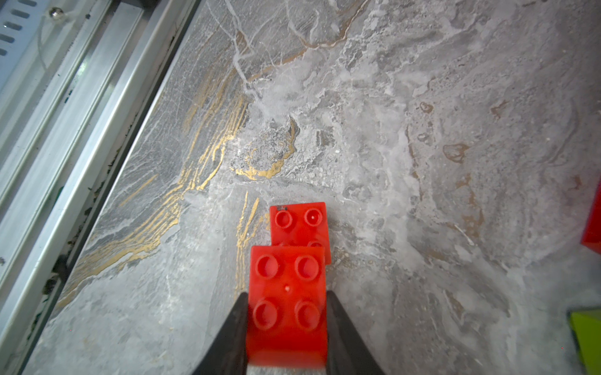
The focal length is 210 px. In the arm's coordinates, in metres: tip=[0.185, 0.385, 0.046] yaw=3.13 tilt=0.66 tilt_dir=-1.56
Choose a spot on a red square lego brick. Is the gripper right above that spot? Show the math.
Red square lego brick: pixel (285, 275)
Where the gripper would land: (290, 304)
Error right in the picture ≈ -0.001 m
Error up in the picture ≈ 0.014 m
Picture right, in the arm's axes = (cos(yaw), sin(yaw)) = (cos(3.13), sin(3.13)) = (-1.000, 0.012)
Picture up, in the arm's axes = (-sin(yaw), cos(yaw)) = (-0.012, -1.000)
Move = error right * picture right + error up * picture up = -0.001 * (-1.000, 0.012) + 0.014 * (-0.012, -1.000) = (0.001, -0.014) m
Goal = tip + move = (0.185, 0.385) + (0.001, -0.014) = (0.186, 0.371) m
Distance to move = sqrt(0.001^2 + (-0.014)^2) = 0.014 m
Lined up (within 0.02 m)? 0.014 < 0.02, so yes
